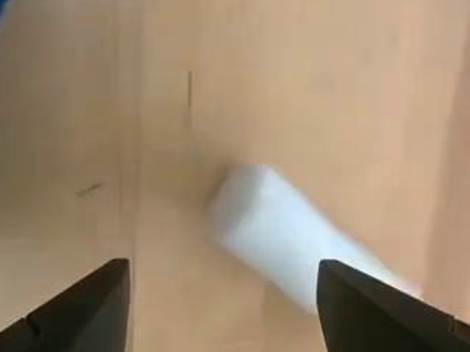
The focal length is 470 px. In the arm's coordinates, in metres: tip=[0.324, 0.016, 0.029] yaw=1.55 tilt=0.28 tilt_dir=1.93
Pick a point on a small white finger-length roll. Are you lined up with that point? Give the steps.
Small white finger-length roll: at (285, 240)
Spot straight below the gripper: (188, 225)
Error right in the picture ≈ 0.028 m
Error up in the picture ≈ -0.004 m
Picture right, in the arm's axes = (cos(yaw), sin(yaw)) = (cos(1.55), sin(1.55)) = (0.021, 1.000)
Picture up, in the arm's axes = (-sin(yaw), cos(yaw)) = (-1.000, 0.021)
Move = error right × picture right + error up × picture up = 0.028 × (0.021, 1.000) + (-0.004) × (-1.000, 0.021) = (0.005, 0.028) m
New position = tip + move = (0.324, 0.016) + (0.005, 0.028) = (0.329, 0.044) m
Length of the move = √(0.005² + 0.028²) = 0.028 m
Lined up (within 0.02 m)? 0.028 ≥ 0.02, so no
